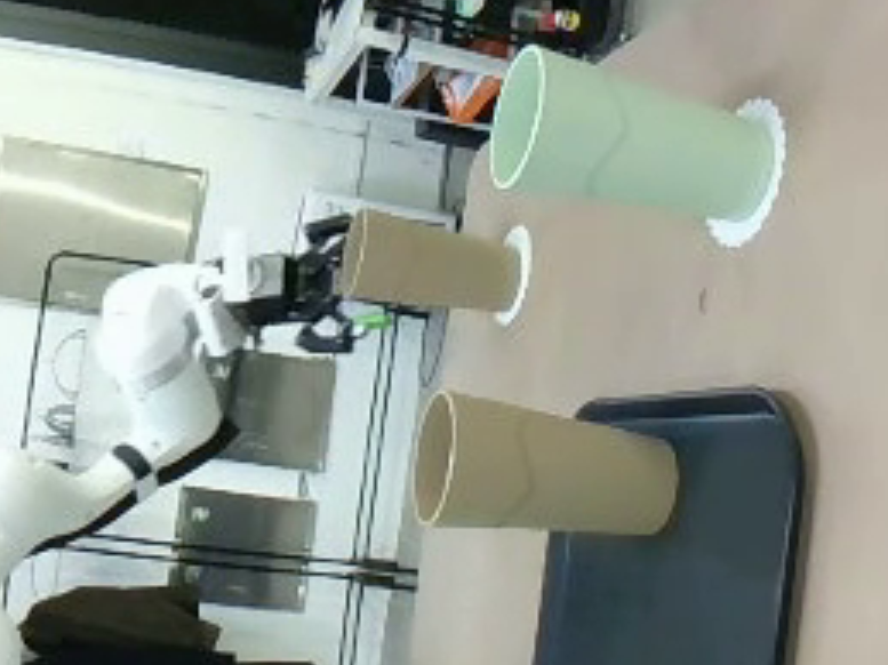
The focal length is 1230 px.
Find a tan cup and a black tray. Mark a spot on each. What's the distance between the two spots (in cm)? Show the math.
Tan cup: pixel (495, 467), depth ≈ 74.2 cm
Black tray: pixel (663, 632), depth ≈ 78.9 cm
Gap in the image plane ≈ 15.2 cm
Depth gap = 78.9 - 74.2 = 4.7 cm
Straight-line distance = √(gap in the image plane² + depth gap²) = √(15.2² + 4.7²) = 15.9 cm
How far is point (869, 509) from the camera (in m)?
0.603
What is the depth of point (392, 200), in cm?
475.5
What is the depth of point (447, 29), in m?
3.232
